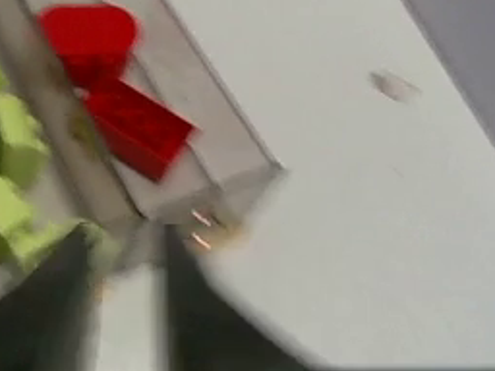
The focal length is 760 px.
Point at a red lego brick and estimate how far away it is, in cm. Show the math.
Location: (145, 136)
Edges: (87, 96), (177, 156)
Apparent span = √((177 - 87)² + (156 - 96)²) = 108 px
Physical span ≈ 6.5 cm
Distance from the camera = focal length · physical span / apparent span = 760 · 6.5 / 108 = 45.7 cm
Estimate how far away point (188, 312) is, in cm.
9.9
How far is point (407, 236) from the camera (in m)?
0.453
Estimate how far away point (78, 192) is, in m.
0.421
